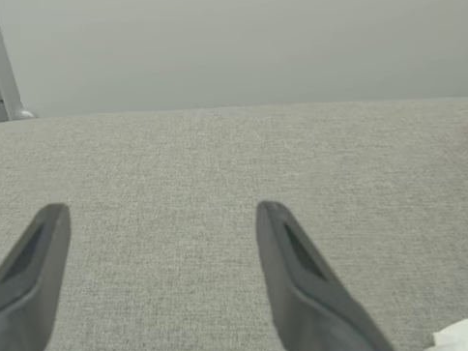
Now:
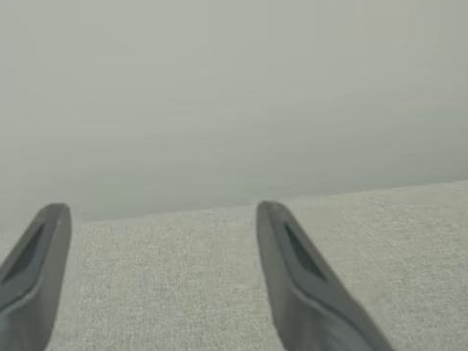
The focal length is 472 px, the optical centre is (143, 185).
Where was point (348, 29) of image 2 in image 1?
out of view
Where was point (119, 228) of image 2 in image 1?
[166, 116]
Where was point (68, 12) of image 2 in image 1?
out of view
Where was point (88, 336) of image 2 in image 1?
[128, 209]
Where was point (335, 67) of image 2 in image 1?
out of view
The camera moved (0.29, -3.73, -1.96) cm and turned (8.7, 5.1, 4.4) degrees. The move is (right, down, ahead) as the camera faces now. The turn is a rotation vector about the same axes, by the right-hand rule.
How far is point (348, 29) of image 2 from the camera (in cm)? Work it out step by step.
In image 1: out of view, so can't triangulate
Estimated depth: about 56.6 cm
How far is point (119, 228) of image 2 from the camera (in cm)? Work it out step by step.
In image 1: (166, 116)
Lens distortion: small
Corrected for the turn = (166, 116) rotated by (-8.7, -5.1, -4.4) degrees = (121, 188)
Parallax in y = 188 - 228 = -40 px
Pixels from centre = 188 - 185 = 3 px
Depth = (focal length * move down - pixels from centre * move ahead) / parallax = (472 * (-3.73) - 3 * (-1.96)) / (-40) = (-1760.56 - (-5.88)) / (-40) = -1754.68 / (-40) = 43.9 cm
